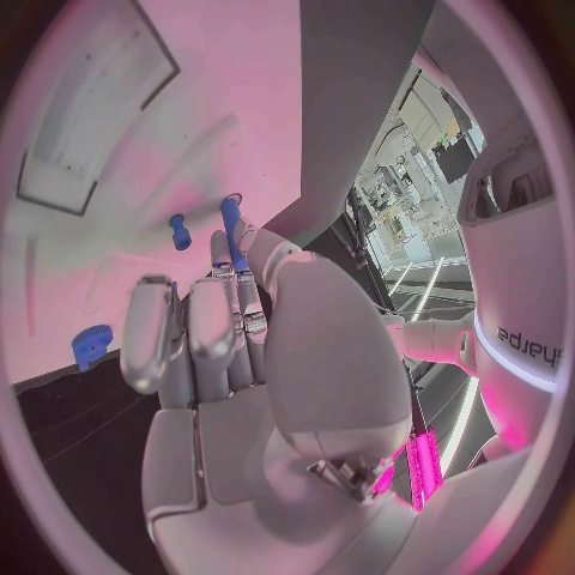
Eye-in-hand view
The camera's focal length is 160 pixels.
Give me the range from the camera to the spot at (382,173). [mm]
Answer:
2468 mm
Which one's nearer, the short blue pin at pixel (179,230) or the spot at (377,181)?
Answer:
The short blue pin at pixel (179,230)
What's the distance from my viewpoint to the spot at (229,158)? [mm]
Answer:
101 mm
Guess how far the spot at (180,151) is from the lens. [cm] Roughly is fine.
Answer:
7 cm
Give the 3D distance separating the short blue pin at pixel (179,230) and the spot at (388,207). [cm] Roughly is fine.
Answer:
345 cm
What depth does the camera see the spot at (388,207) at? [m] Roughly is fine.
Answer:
2.55 m
